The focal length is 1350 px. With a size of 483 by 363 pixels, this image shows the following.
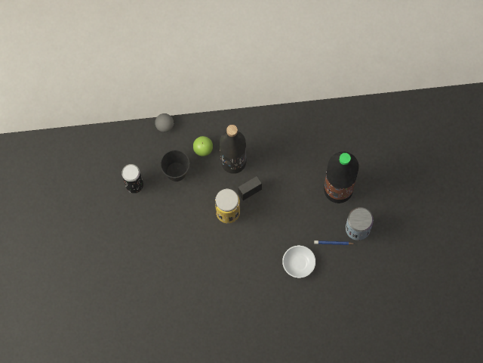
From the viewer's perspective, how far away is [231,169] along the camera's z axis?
13.232 feet

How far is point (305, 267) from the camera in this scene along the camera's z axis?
3.98 m

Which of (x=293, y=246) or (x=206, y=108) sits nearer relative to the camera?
(x=293, y=246)

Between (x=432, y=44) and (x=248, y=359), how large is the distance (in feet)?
5.59

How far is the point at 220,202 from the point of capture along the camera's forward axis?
3.90 metres

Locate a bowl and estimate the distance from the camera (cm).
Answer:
(299, 262), 398.8 cm

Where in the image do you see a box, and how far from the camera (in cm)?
(250, 187), 398.7 cm

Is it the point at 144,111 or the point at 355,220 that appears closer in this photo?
the point at 355,220

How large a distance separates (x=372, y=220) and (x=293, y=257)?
0.861 feet

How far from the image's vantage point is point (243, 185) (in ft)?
13.09

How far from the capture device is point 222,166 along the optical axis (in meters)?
4.08

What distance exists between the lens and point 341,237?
4012 mm

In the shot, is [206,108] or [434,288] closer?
[434,288]

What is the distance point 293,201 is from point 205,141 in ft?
1.04

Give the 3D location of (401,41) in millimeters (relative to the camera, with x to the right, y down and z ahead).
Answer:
(603, -527, 5085)

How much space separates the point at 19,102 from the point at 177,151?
4.006 feet

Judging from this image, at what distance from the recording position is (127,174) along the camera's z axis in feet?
12.90

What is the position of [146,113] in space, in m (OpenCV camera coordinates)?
(-0.354, -0.251, 5.014)

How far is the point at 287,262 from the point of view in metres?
3.98
